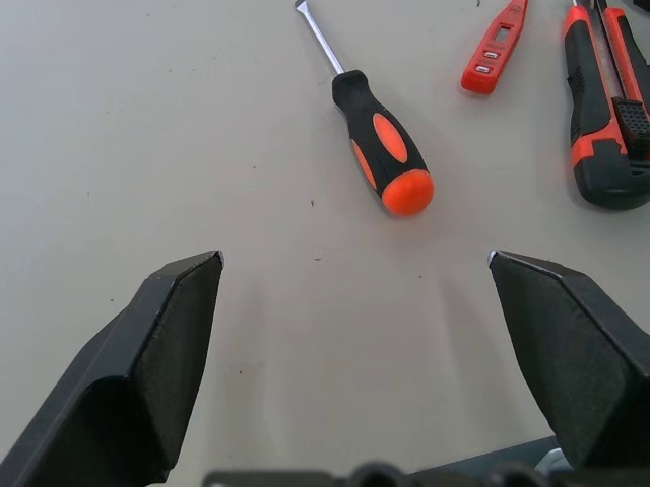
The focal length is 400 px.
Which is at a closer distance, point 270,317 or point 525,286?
point 525,286

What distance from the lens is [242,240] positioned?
16.6 centimetres

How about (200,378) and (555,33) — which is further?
(555,33)

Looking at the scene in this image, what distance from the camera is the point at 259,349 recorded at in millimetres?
144

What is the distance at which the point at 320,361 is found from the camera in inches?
5.57

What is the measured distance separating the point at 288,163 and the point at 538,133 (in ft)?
0.379

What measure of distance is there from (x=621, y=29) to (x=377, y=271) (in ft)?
0.586

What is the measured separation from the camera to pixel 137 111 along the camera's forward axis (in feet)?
0.680

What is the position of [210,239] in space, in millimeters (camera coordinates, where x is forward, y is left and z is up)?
(167, 48, 2)

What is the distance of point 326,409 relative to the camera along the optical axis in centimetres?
13.4

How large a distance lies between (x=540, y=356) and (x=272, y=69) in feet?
0.626

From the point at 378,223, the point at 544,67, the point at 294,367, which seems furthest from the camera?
the point at 544,67

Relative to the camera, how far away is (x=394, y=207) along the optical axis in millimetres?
160

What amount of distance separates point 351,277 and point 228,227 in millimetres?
57

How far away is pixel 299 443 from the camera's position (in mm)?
130

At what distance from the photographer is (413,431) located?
0.426ft

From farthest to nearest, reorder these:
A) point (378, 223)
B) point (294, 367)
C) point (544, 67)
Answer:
point (544, 67)
point (378, 223)
point (294, 367)

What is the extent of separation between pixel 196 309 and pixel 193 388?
1.6 centimetres

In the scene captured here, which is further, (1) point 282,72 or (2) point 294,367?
(1) point 282,72

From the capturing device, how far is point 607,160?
159mm

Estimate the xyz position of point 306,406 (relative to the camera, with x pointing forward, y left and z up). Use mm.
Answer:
(135, 6, -55)

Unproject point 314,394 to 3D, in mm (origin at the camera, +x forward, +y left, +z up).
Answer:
(137, 4, -51)

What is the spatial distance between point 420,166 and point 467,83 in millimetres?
70
